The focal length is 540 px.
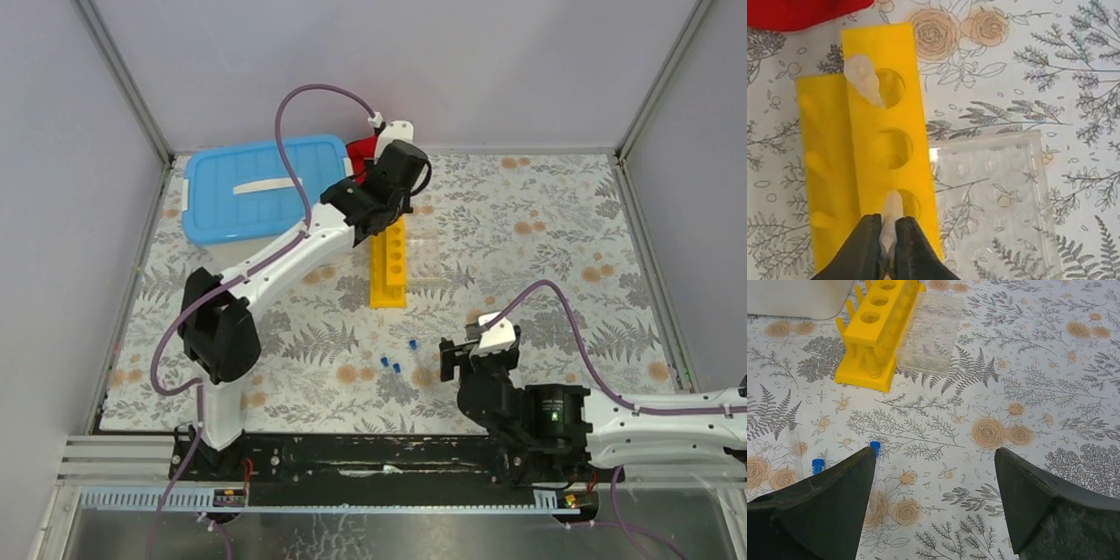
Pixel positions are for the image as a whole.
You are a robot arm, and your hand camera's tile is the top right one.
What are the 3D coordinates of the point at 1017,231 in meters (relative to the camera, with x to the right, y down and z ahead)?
(0.056, 0.062, 0.366)

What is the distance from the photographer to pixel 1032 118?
38.2cm

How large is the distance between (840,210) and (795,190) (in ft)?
0.145

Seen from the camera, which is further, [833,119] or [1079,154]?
[1079,154]

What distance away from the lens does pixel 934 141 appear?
1.223 ft

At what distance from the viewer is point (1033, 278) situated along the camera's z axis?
0.361 metres

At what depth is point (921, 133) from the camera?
281 mm

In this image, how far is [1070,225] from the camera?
0.370 m

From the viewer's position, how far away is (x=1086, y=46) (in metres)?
0.394

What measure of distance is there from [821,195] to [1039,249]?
0.489 ft

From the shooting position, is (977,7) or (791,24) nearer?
(791,24)

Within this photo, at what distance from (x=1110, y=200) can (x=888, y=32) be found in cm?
19.5

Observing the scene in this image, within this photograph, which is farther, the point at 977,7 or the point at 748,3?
the point at 977,7

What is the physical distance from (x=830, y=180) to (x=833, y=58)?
92mm

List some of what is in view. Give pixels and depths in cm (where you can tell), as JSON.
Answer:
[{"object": "small clear tube", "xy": [893, 207]}, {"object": "clear plastic tube holder", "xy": [989, 197]}, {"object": "long yellow holed rack", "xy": [830, 167], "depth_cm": 33.8}]

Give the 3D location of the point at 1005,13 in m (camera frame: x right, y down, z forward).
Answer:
(0.050, -0.090, 0.394)

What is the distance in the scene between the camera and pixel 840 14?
0.368 m

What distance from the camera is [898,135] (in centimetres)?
28.1
